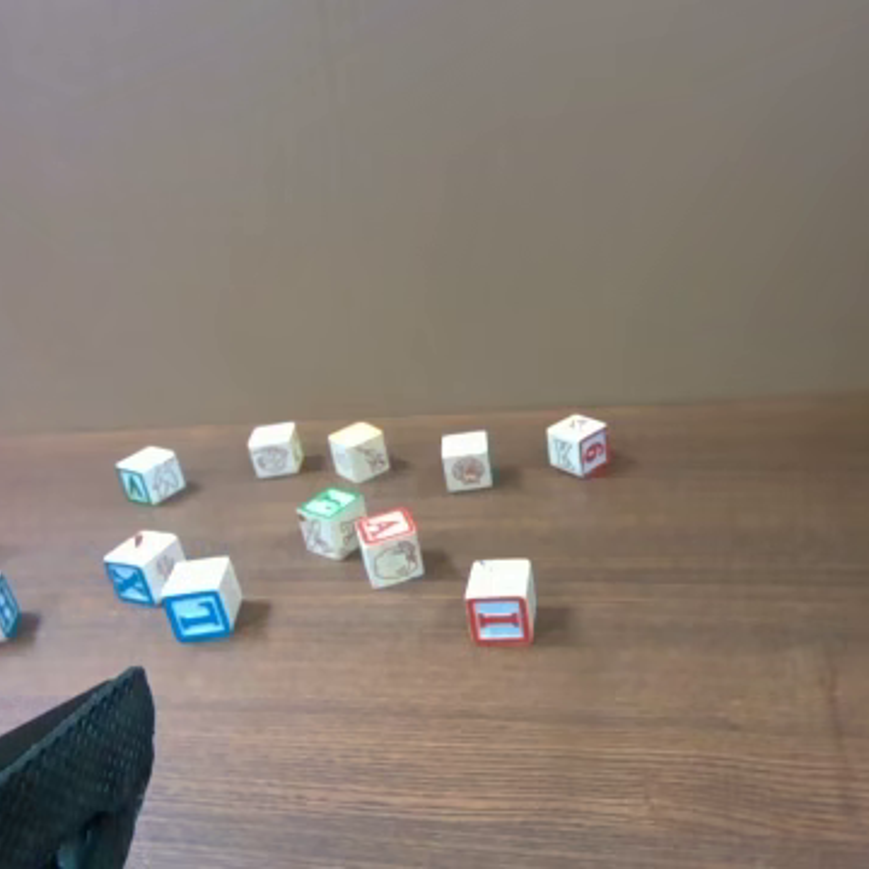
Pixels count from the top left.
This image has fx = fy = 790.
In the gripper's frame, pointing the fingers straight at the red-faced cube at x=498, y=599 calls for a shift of 1.7 cm left and 15.7 cm down.
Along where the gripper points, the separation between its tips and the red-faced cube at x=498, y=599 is 23.5 cm.
